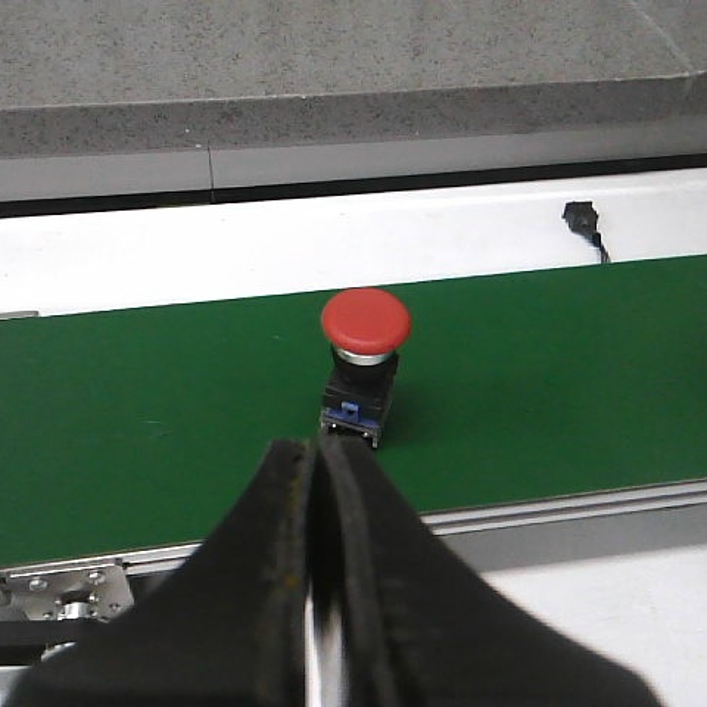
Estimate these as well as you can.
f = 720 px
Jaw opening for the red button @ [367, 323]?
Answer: approx. 3.7 cm
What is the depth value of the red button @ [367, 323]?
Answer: approx. 29.8 cm
